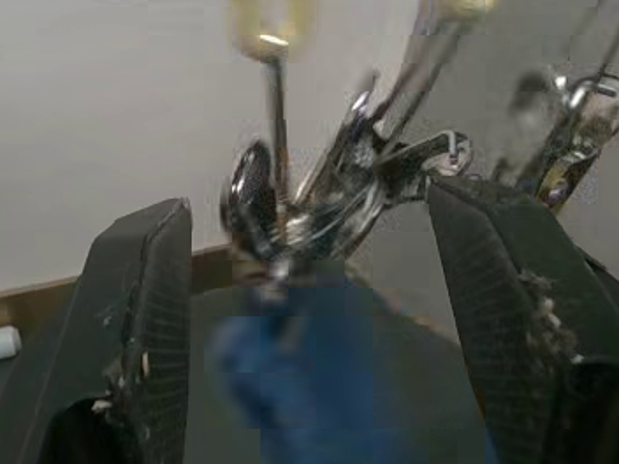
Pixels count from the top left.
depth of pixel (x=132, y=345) 7cm from the camera.
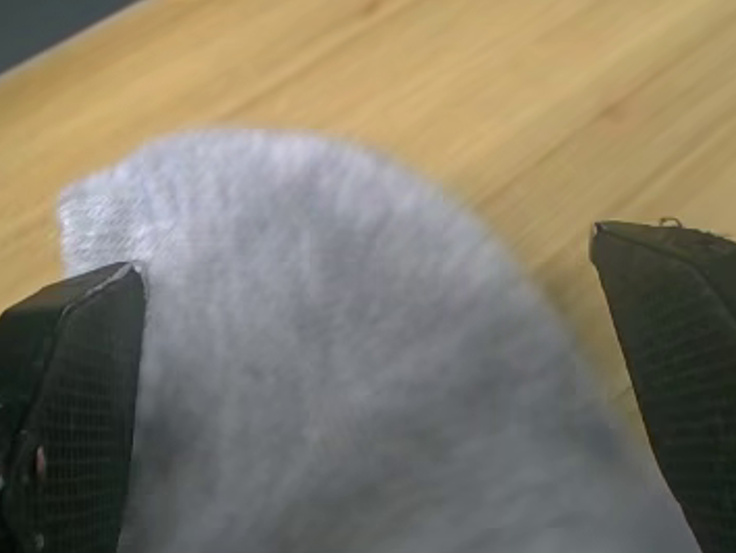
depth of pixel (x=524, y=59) 15cm from the camera.
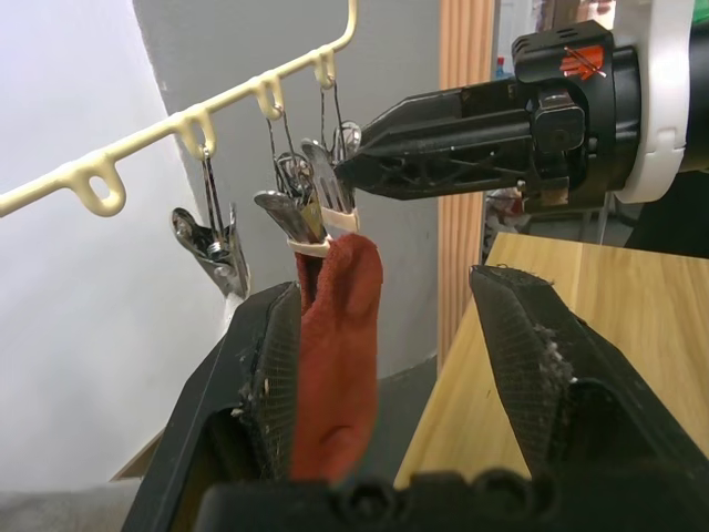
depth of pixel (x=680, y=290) 43cm from the camera.
